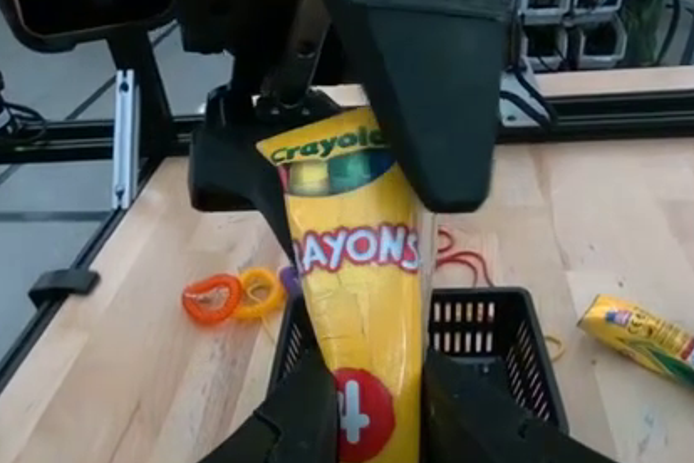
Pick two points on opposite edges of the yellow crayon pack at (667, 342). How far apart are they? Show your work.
Physical size ≈ 3.0 cm
Endpoints: (654, 369), (676, 326)
Size in pixels = sqrt((676 - 654)^2 + (369 - 326)^2) = 48 px
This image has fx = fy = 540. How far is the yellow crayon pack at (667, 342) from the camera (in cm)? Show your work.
Depth = focal length * physical size / size in pixels = 540 * 3.0 / 48 = 33.8 cm
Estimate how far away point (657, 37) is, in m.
2.283
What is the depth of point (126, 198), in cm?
58.1
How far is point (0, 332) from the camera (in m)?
1.651
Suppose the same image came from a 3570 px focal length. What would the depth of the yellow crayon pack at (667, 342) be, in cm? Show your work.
Depth = focal length * physical size / size in pixels = 3570 * 3.0 / 48 = 223.1 cm
